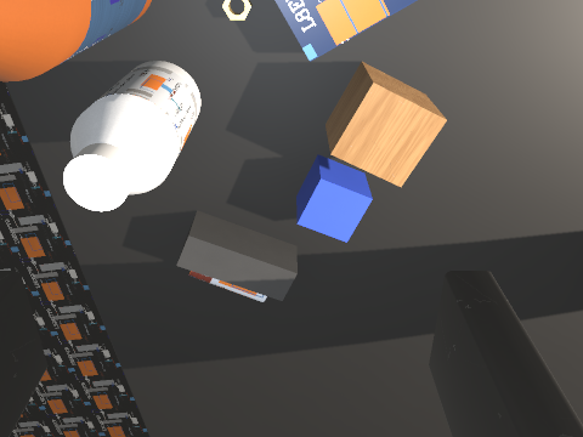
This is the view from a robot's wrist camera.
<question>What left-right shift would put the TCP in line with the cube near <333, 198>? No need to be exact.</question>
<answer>Right 4 centimeters</answer>
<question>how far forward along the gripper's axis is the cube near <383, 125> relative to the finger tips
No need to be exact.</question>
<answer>Approximately 19 centimeters</answer>
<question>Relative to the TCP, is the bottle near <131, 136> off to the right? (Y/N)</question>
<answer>N</answer>
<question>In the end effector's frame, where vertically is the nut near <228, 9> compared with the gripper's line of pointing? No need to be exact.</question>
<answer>Up 3 centimeters</answer>
